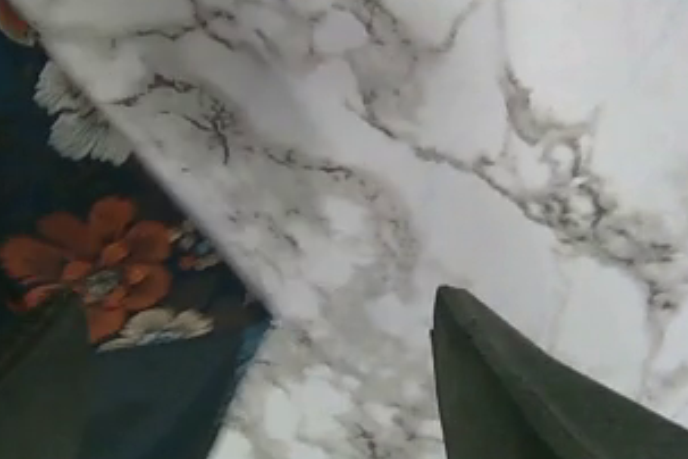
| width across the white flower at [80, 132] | 11 mm |
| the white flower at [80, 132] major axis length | 20 mm |
